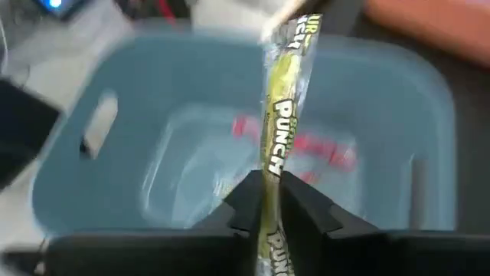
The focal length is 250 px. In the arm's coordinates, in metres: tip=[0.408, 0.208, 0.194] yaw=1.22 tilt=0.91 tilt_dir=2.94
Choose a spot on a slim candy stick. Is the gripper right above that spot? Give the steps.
Slim candy stick: pixel (281, 115)
Where the gripper would land: (270, 183)
Gap right in the picture: about 0.009 m
Gap up in the picture: about 0.019 m
Picture right, in the arm's axes = (cos(yaw), sin(yaw)) = (cos(1.22), sin(1.22)) = (0.344, 0.939)
Picture up, in the arm's axes = (-sin(yaw), cos(yaw)) = (-0.939, 0.344)
Move = gap right * picture right + gap up * picture up = 0.009 * (0.344, 0.939) + 0.019 * (-0.939, 0.344) = (-0.015, 0.015) m
Goal = tip + move = (0.408, 0.208) + (-0.015, 0.015) = (0.393, 0.223) m
Distance to move = sqrt((-0.015)^2 + 0.015^2) = 0.021 m
Lined up (within 0.02 m)? 0.021 >= 0.02, so no
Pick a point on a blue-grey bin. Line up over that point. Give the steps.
Blue-grey bin: pixel (69, 165)
Where the gripper would land: (270, 183)
Gap right in the picture: about -0.174 m
Gap up in the picture: about 0.049 m
Picture right, in the arm's axes = (cos(yaw), sin(yaw)) = (cos(1.22), sin(1.22)) = (0.344, 0.939)
Picture up, in the arm's axes = (-sin(yaw), cos(yaw)) = (-0.939, 0.344)
Move = gap right * picture right + gap up * picture up = -0.174 * (0.344, 0.939) + 0.049 * (-0.939, 0.344) = (-0.106, -0.147) m
Goal = tip + move = (0.408, 0.208) + (-0.106, -0.147) = (0.302, 0.061) m
Distance to move = sqrt((-0.106)^2 + (-0.147)^2) = 0.181 m
Lined up before moving (within 0.02 m)? 0.181 >= 0.02, so no
